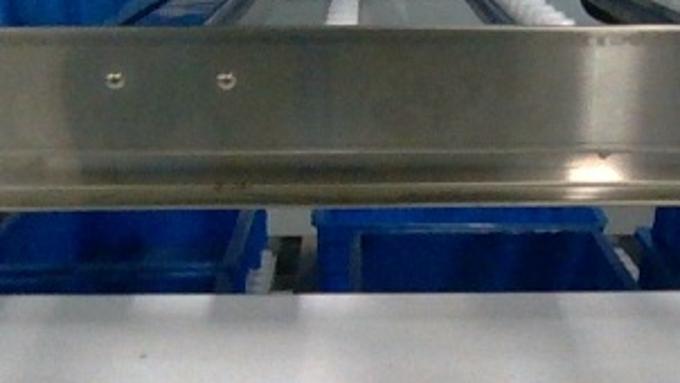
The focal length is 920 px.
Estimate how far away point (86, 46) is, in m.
0.461
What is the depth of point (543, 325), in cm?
55.9
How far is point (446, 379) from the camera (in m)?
0.513
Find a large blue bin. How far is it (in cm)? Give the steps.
Position in the image: (415, 248)
Opposite edges: (318, 250), (613, 250)
Span in pixels = 613 − 318 = 295 px
Actual span ≈ 40.3 cm
Distance from the camera = focal length × actual span ÷ span in pixels = 920 × 40.3 ÷ 295 = 125.7 cm
